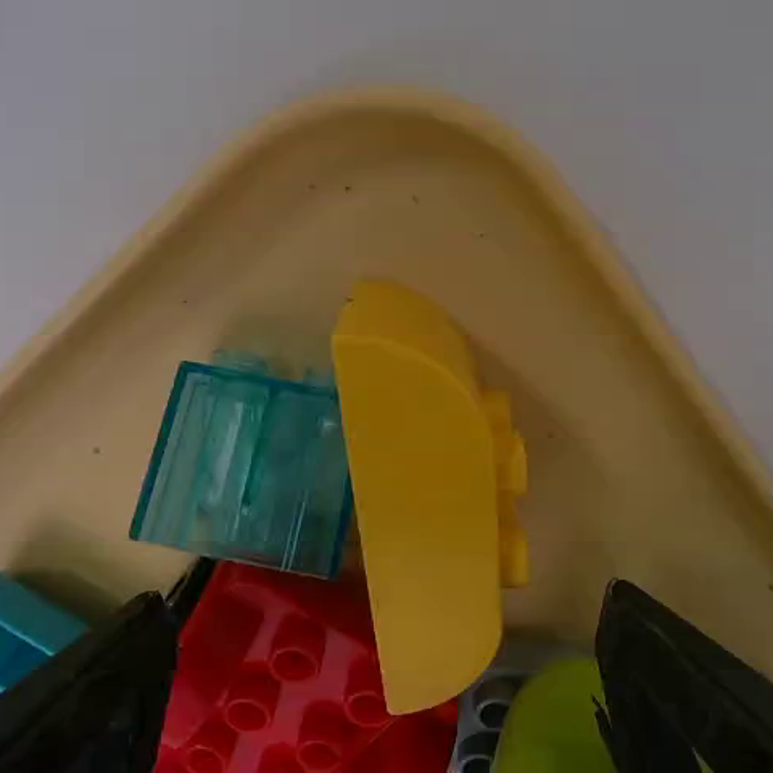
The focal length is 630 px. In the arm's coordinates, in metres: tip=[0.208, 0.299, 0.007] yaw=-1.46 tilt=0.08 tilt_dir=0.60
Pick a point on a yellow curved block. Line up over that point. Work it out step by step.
Yellow curved block: at (434, 443)
Spot straight below the gripper: (384, 608)
Offset right in the image ≈ 0.006 m
Offset up in the image ≈ 0.028 m
Image right, in the arm's axes = (cos(yaw), sin(yaw)) = (cos(-1.46), sin(-1.46)) = (0.111, -0.994)
Image up, in the arm's axes = (-sin(yaw), cos(yaw)) = (0.994, 0.111)
Move = offset right · image right + offset up · image up = 0.006 · (0.111, -0.994) + 0.028 · (0.994, 0.111) = (0.028, -0.003) m
New position = tip + move = (0.208, 0.299) + (0.028, -0.003) = (0.236, 0.296) m
Distance to move = √(0.028² + (-0.003)²) = 0.028 m
Lined up already (within 0.02 m)? 0.028 ≥ 0.02, so no
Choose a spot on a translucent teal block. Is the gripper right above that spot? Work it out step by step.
Translucent teal block: at (247, 479)
Spot straight below the gripper: (384, 608)
Offset right in the image ≈ -0.023 m
Offset up in the image ≈ 0.017 m
Image right, in the arm's axes = (cos(yaw), sin(yaw)) = (cos(-1.46), sin(-1.46)) = (0.111, -0.994)
Image up, in the arm's axes = (-sin(yaw), cos(yaw)) = (0.994, 0.111)
Move = offset right · image right + offset up · image up = -0.023 · (0.111, -0.994) + 0.017 · (0.994, 0.111) = (0.014, 0.025) m
New position = tip + move = (0.208, 0.299) + (0.014, 0.025) = (0.222, 0.324) m
Distance to move = √(0.014² + 0.025²) = 0.029 m
Lined up (within 0.02 m)? 0.029 ≥ 0.02, so no
